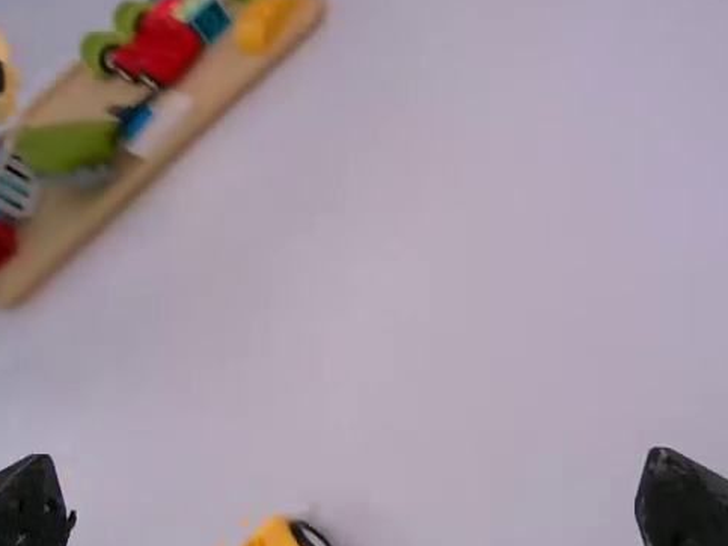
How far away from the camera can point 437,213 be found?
33.4 cm

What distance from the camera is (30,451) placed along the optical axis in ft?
1.228

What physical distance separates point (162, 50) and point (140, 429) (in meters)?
0.347

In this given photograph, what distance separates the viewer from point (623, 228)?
0.927ft

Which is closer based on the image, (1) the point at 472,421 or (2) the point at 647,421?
(2) the point at 647,421

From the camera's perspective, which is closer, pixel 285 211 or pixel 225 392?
pixel 225 392

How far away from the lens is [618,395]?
0.245 metres

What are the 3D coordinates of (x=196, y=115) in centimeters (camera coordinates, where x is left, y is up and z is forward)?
(13.8, 13.0, 48.2)

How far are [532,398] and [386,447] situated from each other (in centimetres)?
7.0

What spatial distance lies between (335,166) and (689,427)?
9.88 inches

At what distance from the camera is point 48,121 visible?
59.8cm

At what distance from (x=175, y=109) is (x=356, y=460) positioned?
0.337 m

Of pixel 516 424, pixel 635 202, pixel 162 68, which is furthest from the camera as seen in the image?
pixel 162 68

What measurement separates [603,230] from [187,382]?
244 mm

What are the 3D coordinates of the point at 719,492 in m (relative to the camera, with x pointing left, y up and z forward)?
(-0.046, -0.028, 0.077)

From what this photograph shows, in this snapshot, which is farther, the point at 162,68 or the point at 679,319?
the point at 162,68

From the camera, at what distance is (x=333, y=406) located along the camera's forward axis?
0.299 m

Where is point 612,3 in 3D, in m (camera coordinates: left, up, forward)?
(-0.152, 0.164, 0.361)

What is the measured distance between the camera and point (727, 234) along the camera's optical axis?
26.1 centimetres

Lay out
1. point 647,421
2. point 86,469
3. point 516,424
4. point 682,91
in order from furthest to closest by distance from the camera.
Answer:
point 86,469, point 682,91, point 516,424, point 647,421

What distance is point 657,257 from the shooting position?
0.268m

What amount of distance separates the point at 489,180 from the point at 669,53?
11.9 cm

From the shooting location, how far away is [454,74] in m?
0.387
